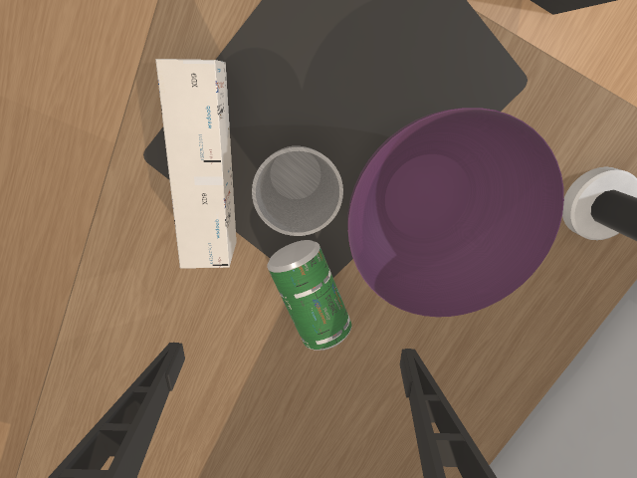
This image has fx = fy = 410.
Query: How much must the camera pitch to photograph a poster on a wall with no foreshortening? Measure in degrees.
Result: Around 68 deg.
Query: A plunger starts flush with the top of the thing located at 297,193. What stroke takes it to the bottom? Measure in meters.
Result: Around 0.081 metres.
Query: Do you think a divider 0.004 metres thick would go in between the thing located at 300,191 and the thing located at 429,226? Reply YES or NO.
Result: YES.
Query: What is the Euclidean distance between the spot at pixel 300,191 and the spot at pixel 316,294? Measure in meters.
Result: Around 0.121 metres.
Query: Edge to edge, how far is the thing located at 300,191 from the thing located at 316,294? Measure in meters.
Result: Around 0.037 metres.
